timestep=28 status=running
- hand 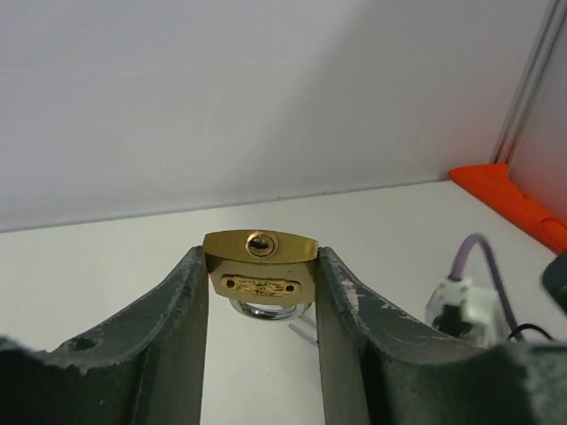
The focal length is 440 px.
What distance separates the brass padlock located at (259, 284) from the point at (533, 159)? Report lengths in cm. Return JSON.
{"value_cm": 90.9}

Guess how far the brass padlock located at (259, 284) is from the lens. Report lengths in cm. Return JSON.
{"value_cm": 14.2}

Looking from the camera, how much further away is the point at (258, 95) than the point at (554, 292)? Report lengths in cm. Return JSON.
{"value_cm": 42.8}

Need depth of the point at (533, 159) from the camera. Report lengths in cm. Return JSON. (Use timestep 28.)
{"value_cm": 88.6}

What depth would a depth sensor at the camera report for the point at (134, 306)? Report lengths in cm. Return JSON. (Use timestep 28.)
{"value_cm": 9.7}

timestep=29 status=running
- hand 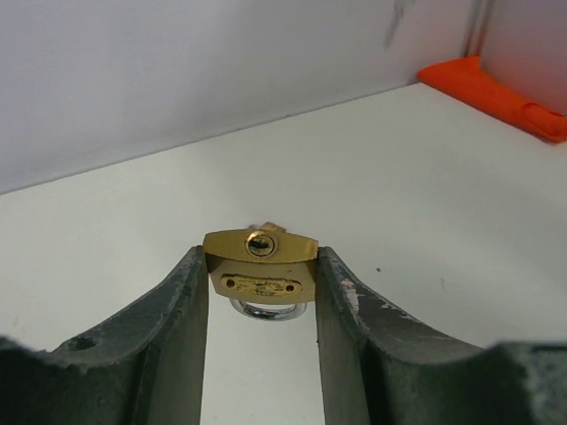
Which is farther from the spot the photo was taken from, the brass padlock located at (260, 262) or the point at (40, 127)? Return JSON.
{"value": "point at (40, 127)"}

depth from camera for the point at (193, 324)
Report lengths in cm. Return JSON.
{"value_cm": 10.4}

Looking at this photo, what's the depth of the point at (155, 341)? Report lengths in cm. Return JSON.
{"value_cm": 7.7}

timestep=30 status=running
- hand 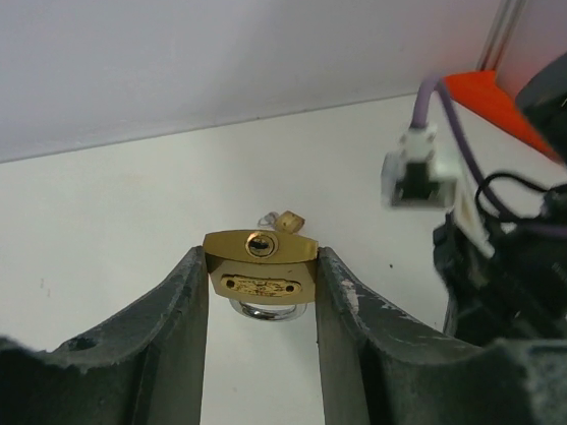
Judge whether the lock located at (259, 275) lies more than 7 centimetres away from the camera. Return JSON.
{"value": true}

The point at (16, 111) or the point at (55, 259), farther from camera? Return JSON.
{"value": "point at (16, 111)"}

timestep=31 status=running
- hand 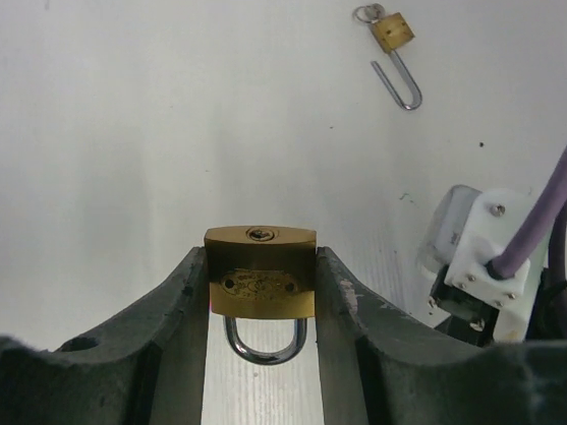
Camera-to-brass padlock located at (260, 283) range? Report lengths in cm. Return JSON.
{"value_cm": 14.4}

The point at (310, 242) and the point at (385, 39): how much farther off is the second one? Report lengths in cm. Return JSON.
{"value_cm": 23.1}

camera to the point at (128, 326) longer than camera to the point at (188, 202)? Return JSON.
{"value": false}

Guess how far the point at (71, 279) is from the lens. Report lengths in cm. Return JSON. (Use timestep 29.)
{"value_cm": 47.3}

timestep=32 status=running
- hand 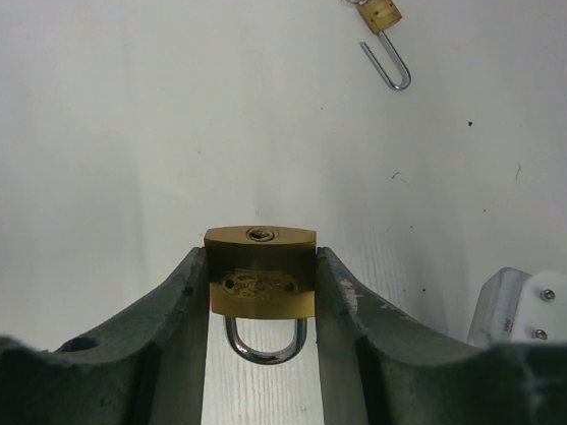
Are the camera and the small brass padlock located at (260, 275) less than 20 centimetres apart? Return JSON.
{"value": true}

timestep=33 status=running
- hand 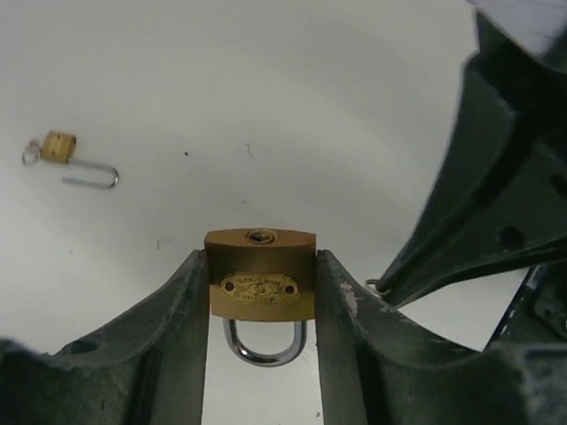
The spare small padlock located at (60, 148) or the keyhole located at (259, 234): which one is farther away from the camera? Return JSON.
{"value": "spare small padlock"}

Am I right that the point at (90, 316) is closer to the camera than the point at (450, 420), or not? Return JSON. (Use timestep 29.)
{"value": false}

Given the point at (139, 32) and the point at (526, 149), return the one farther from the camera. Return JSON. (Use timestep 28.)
{"value": "point at (526, 149)"}

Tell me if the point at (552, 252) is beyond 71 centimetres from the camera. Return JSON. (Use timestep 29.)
{"value": false}

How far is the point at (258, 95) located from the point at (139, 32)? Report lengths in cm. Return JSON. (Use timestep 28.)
{"value_cm": 19.9}

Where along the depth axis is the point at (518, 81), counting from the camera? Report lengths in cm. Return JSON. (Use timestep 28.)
{"value_cm": 86.1}

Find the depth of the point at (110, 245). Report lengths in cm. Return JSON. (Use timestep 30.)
{"value_cm": 49.4}

